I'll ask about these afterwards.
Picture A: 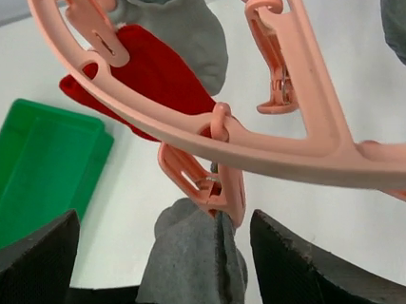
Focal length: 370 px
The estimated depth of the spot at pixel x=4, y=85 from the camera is 33.3 inches.
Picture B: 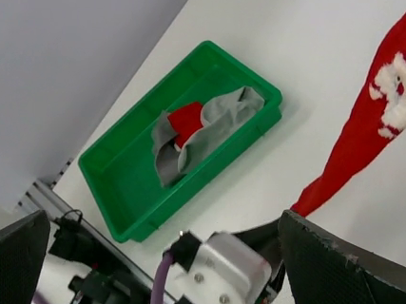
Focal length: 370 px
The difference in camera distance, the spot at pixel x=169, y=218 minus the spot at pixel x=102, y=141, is -3.9 inches.
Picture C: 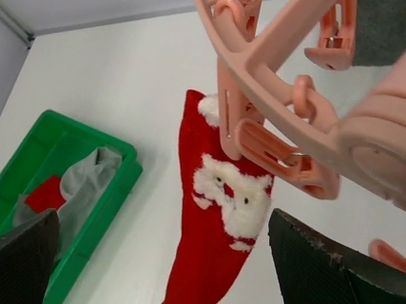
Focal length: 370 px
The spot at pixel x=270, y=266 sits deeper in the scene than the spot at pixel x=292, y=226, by 14.0 inches.
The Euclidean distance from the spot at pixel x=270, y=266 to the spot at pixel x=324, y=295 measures 15.8 inches.
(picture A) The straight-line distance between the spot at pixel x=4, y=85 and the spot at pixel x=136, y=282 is 23.0 inches.
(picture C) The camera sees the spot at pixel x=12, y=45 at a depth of 37.1 inches.
